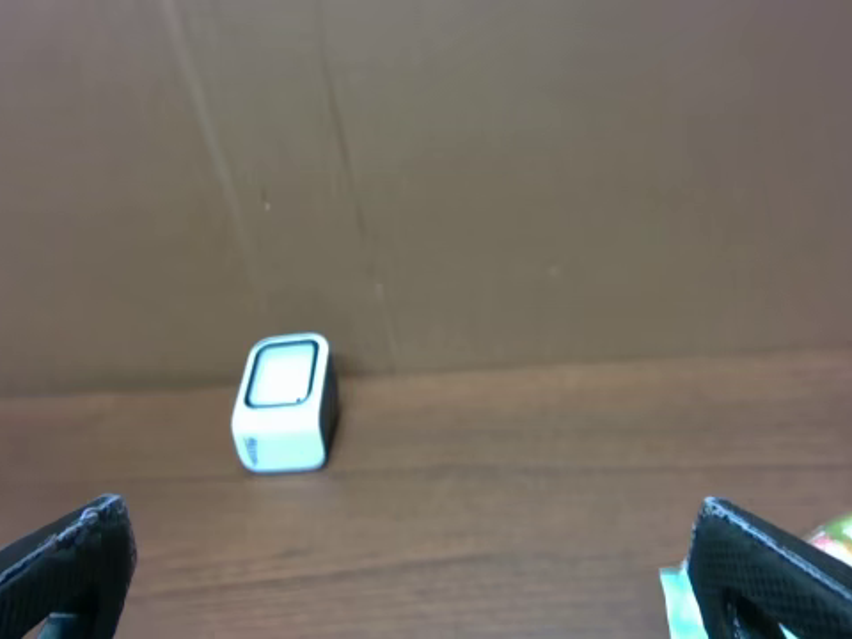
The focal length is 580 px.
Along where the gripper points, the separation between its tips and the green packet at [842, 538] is 19 centimeters.
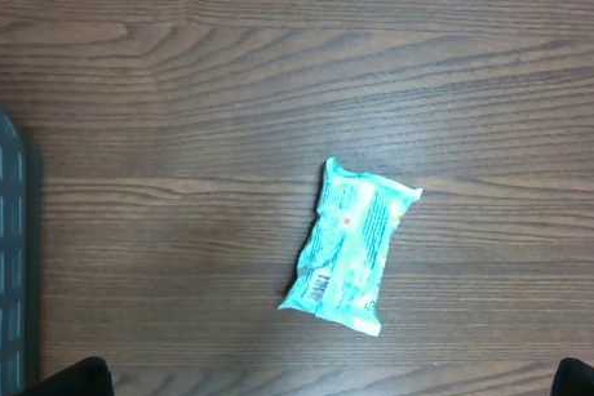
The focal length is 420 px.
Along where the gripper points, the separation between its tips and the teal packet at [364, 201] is 23 centimeters.
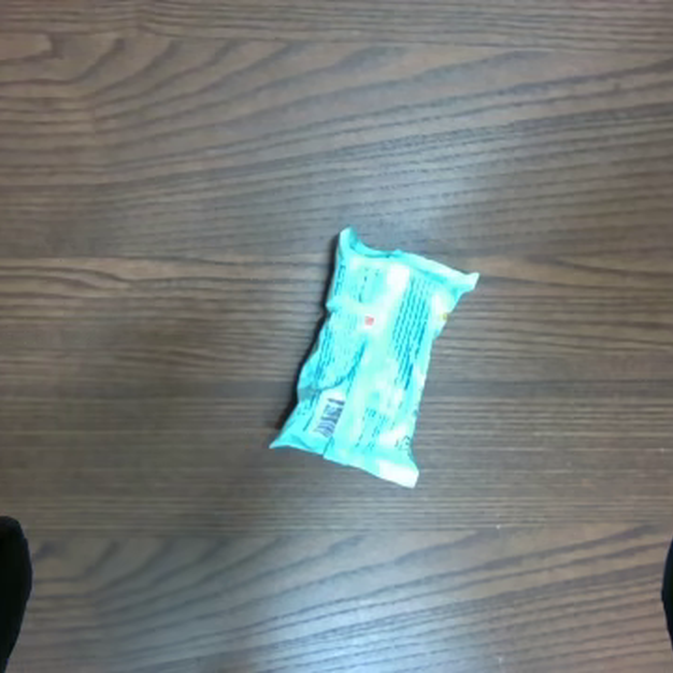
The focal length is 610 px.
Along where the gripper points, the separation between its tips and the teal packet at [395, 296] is 23 centimeters.
